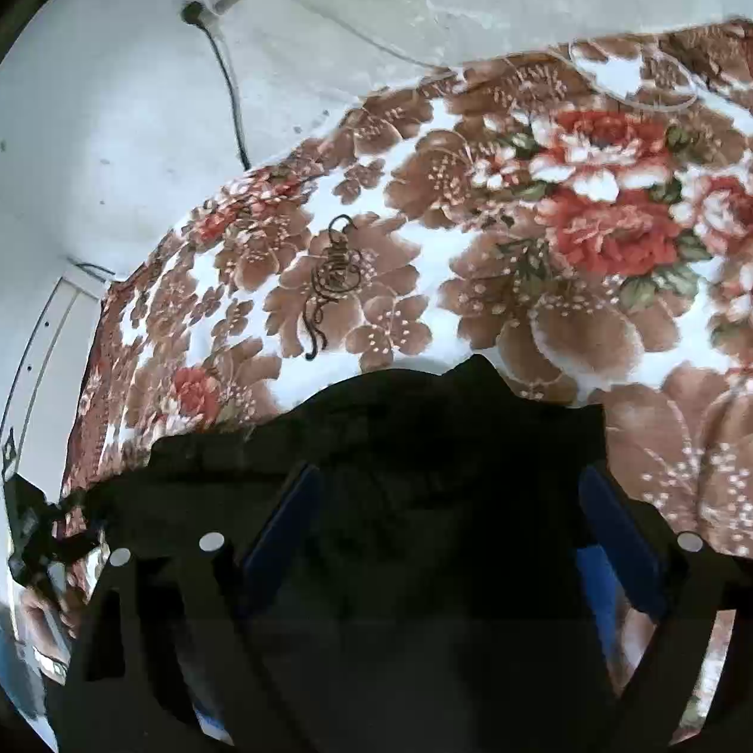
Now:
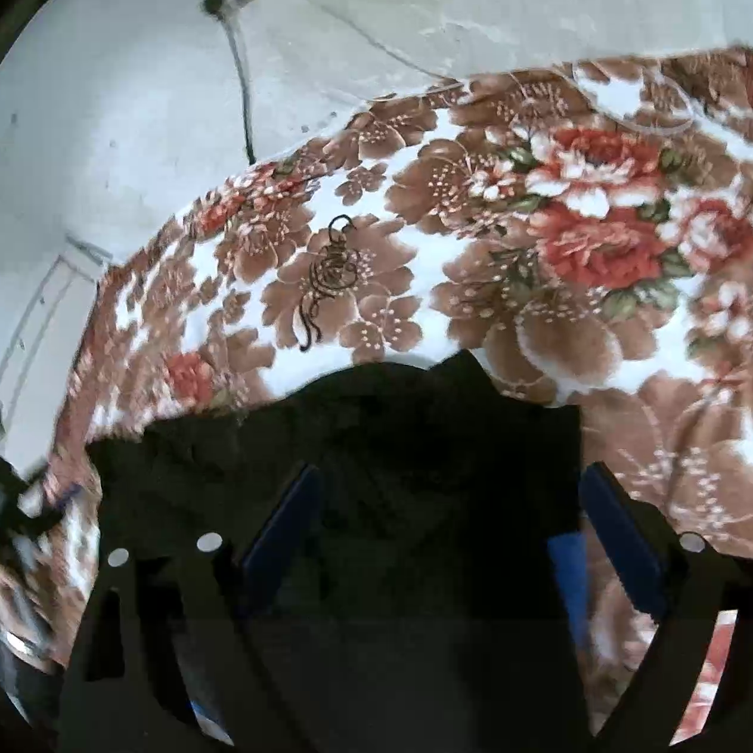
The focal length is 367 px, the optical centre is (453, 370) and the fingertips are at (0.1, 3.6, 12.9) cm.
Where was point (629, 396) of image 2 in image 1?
[653, 390]
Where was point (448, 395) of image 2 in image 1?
[454, 397]
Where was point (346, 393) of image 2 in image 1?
[355, 401]
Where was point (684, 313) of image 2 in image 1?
[704, 299]
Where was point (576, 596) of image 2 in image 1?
[607, 607]
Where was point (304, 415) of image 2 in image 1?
[311, 426]
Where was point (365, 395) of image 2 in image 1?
[373, 403]
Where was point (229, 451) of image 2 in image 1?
[235, 463]
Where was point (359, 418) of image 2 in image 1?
[368, 428]
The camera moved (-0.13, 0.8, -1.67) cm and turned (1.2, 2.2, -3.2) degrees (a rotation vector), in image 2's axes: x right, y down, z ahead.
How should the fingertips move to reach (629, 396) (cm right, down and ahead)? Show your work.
Match in image 1: (653, 390)
Lens distortion: too large to triangulate
Depth by eye ≈ 25.8 cm
Right of the camera ≈ 13.6 cm
Down from the camera ≈ 1.9 cm
Offset = (right, down, depth) - fingertips = (13.6, 1.9, 25.8) - (0.1, 3.6, 12.9) = (13.5, -1.7, 12.9) cm
Between the fingers? no
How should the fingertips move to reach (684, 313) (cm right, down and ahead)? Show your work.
Match in image 1: (704, 299)
Lens distortion: too large to triangulate
Depth by eye ≈ 27.5 cm
Right of the camera ≈ 20.4 cm
Down from the camera ≈ -5.1 cm
Offset = (right, down, depth) - fingertips = (20.4, -5.1, 27.5) - (0.1, 3.6, 12.9) = (20.3, -8.7, 14.6) cm
Between the fingers? no
